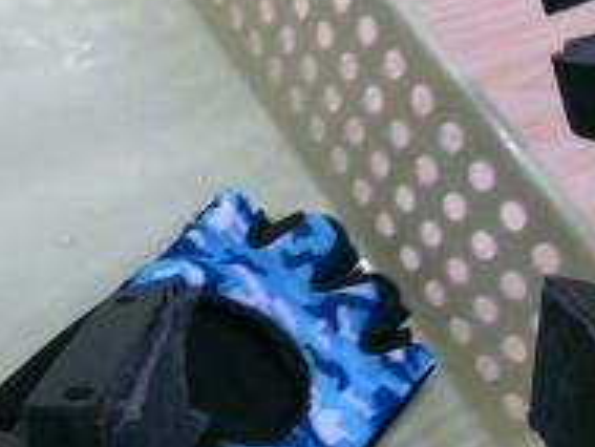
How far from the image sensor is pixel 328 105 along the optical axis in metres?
0.248

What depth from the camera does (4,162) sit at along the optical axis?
0.238m

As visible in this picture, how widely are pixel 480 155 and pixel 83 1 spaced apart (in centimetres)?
18.2

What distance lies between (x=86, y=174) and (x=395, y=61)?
4.48 inches

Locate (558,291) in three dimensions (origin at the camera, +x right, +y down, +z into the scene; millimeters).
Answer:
(37, 10, 94)

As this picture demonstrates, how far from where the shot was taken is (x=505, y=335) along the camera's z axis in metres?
0.210

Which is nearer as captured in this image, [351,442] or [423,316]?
[351,442]

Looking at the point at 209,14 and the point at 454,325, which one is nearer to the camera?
the point at 454,325

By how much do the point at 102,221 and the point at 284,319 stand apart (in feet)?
0.241

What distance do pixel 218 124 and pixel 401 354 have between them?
117mm

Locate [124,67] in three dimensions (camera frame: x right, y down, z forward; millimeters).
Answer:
(-68, -61, 276)

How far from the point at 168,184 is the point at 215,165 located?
2.1cm

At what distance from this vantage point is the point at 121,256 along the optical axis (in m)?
0.231

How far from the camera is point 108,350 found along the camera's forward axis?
79mm

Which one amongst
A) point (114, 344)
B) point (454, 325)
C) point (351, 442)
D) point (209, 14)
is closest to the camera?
point (114, 344)

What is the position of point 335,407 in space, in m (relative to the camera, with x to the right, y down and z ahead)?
(0.012, 0.056, 0.203)

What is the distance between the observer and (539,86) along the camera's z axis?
0.345 m

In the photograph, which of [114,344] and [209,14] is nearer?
[114,344]

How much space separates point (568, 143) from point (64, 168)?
228 millimetres

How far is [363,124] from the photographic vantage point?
236 mm

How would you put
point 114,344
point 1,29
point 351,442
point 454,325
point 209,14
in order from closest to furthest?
1. point 114,344
2. point 351,442
3. point 454,325
4. point 1,29
5. point 209,14

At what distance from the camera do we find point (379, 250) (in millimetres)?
248

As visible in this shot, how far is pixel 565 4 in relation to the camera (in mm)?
179
